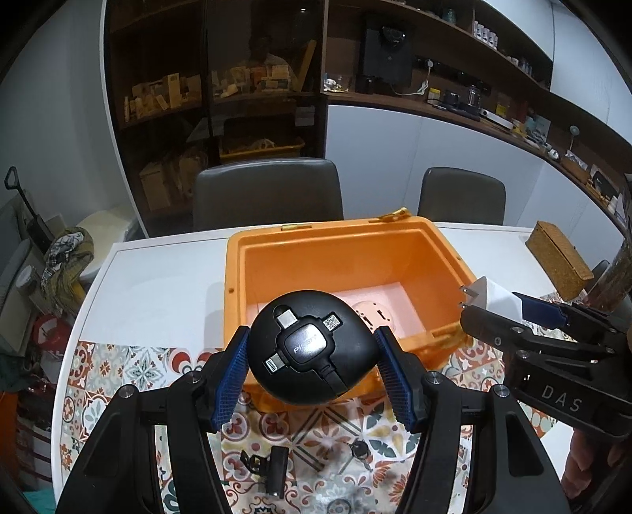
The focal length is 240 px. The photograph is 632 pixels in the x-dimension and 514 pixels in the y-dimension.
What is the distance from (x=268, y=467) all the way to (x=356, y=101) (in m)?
0.965

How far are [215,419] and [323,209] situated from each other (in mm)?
592

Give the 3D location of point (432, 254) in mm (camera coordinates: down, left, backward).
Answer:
(-21, -173, -323)

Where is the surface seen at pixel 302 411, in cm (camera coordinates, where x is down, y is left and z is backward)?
(18.7, 1.4, -28.0)

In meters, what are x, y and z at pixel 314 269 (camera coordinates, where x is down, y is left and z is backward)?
(0.001, -0.002, -0.352)

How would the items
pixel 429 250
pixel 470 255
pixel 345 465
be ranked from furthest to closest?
pixel 470 255 → pixel 429 250 → pixel 345 465

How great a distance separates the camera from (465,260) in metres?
0.498

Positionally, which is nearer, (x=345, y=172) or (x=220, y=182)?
(x=220, y=182)

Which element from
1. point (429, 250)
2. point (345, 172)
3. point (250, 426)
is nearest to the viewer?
point (250, 426)

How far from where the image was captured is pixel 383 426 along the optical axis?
10.43 inches

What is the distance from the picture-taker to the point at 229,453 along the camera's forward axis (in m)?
0.230

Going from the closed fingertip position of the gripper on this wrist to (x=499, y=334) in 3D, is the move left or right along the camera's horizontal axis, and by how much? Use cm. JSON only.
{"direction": "right", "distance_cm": 10.4}

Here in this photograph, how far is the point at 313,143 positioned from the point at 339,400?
36.85 inches

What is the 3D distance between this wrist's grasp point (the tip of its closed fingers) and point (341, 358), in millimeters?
38

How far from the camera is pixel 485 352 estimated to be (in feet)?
1.098

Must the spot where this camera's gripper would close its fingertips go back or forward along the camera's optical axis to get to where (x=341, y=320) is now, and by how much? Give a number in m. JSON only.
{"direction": "back", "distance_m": 0.028}

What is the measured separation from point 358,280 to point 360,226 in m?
0.106

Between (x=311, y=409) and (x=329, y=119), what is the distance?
2.720 feet

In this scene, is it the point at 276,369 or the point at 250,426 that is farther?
the point at 250,426

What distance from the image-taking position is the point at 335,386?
9.1 centimetres

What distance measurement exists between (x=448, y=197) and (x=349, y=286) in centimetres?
43.1

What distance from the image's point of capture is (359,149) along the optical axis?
32.50 inches

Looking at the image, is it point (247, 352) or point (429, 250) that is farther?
point (429, 250)

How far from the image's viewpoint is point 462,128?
2.599 ft

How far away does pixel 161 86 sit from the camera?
61.6cm

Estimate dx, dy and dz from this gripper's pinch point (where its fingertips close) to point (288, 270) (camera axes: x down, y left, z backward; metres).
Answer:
(-0.033, 0.035, -0.211)

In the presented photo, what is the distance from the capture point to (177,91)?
638mm
